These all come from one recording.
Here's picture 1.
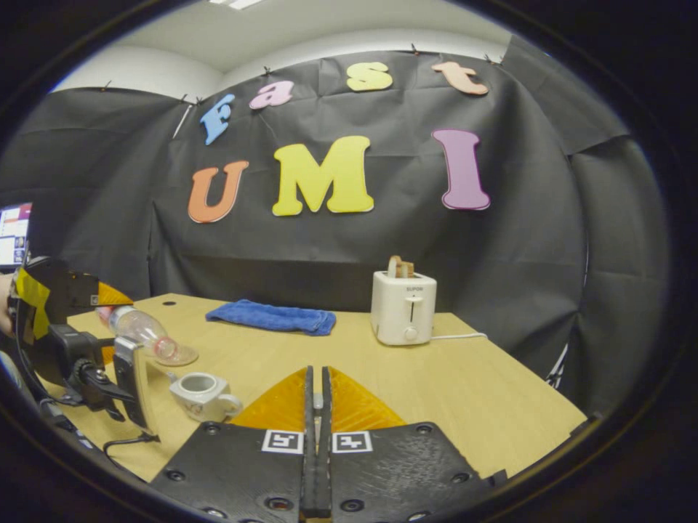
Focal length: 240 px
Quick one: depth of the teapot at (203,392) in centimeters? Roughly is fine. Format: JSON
{"value_cm": 18}
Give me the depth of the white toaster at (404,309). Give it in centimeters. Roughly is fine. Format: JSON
{"value_cm": 47}
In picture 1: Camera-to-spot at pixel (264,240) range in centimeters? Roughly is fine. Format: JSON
{"value_cm": 78}
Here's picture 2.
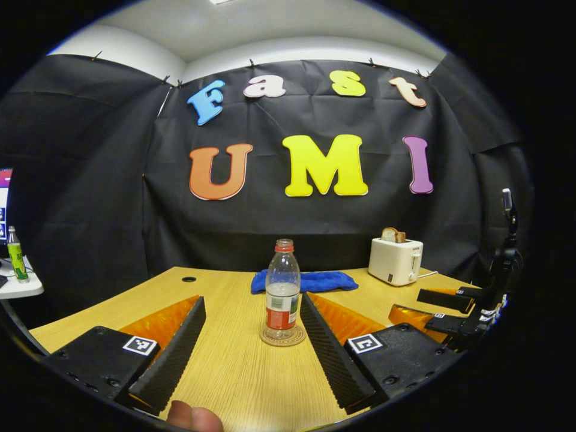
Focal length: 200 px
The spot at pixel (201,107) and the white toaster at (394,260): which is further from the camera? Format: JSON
{"value": "spot at pixel (201,107)"}
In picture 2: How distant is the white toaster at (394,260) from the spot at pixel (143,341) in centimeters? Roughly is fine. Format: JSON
{"value_cm": 62}
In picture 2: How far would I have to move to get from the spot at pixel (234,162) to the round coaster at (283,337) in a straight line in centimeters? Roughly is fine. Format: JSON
{"value_cm": 71}
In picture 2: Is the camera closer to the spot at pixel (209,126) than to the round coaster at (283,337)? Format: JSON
{"value": false}
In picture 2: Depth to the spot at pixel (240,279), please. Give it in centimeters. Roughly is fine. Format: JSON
{"value_cm": 60}
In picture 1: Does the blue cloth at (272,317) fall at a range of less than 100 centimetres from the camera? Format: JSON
{"value": true}
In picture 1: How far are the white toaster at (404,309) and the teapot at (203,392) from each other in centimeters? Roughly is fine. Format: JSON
{"value_cm": 41}
